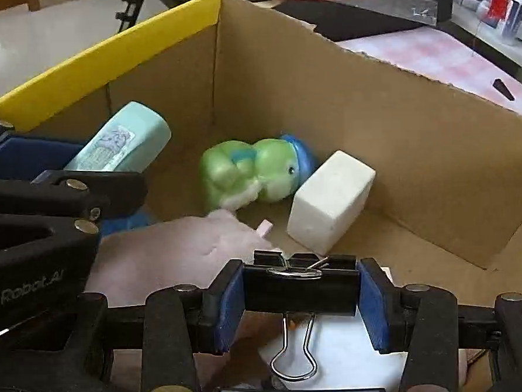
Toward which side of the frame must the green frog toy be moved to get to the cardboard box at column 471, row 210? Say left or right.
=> right
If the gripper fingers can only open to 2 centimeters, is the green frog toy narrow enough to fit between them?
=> nope
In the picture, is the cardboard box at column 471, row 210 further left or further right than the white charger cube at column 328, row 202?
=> right
